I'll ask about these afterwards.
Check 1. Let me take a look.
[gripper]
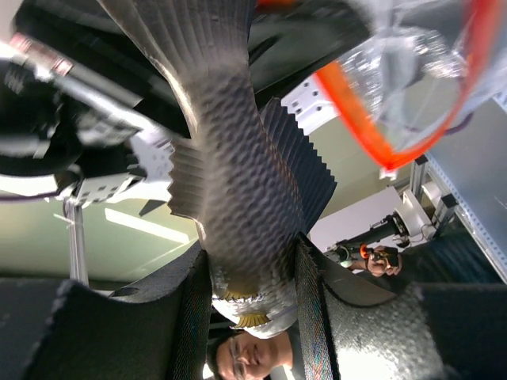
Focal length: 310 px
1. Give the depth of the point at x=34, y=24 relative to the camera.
11.0 cm.
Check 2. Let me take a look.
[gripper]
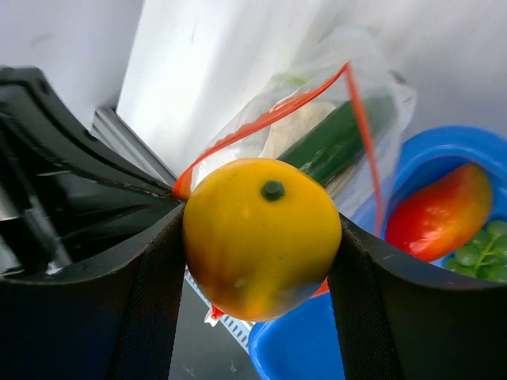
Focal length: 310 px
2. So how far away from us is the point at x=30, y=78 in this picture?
16.2 cm.
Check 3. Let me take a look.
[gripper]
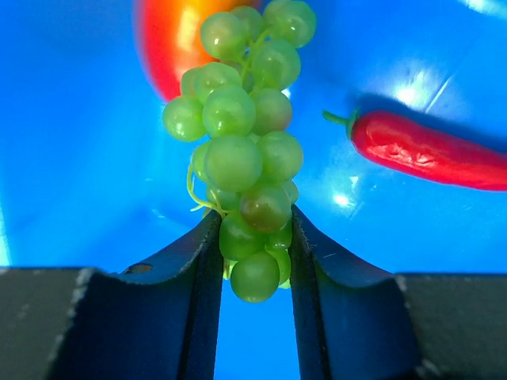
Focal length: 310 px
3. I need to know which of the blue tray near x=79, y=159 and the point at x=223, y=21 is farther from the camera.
The blue tray near x=79, y=159.
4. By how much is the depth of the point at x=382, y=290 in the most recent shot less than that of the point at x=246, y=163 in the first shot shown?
7.1 cm.
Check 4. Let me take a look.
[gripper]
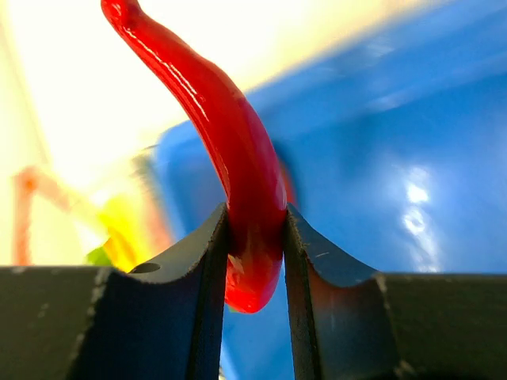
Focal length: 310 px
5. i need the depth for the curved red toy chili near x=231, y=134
11.3 cm.
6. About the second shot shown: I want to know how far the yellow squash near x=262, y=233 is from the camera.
11.0 cm.
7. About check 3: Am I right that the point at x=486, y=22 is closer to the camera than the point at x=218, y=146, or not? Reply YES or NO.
NO.
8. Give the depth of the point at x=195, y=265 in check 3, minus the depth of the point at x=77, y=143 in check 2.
-8.2 cm.
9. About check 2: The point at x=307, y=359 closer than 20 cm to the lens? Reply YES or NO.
NO.
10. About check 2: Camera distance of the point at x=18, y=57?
48.5 cm.
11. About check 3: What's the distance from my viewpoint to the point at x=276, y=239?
13.0 cm.
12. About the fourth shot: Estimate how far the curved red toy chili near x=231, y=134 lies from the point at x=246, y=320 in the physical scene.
26.9 cm.
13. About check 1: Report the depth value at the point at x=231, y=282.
11.8 cm.
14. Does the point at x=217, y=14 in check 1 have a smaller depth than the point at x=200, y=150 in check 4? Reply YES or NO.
YES.
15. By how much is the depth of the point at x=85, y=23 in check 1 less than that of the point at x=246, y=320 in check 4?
20.8 cm.
